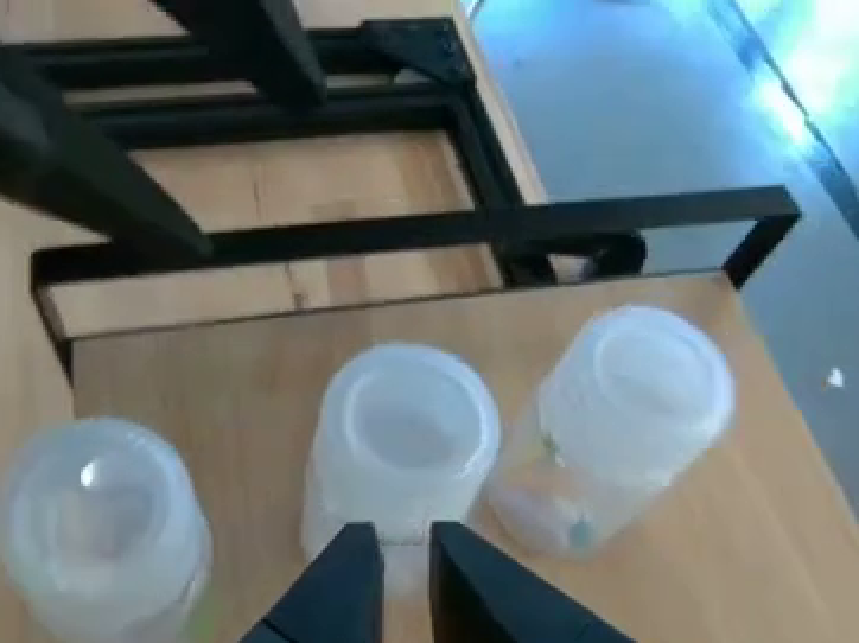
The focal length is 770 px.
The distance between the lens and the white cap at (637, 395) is 15.1 centimeters.
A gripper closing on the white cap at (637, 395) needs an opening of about 3.2 centimeters.
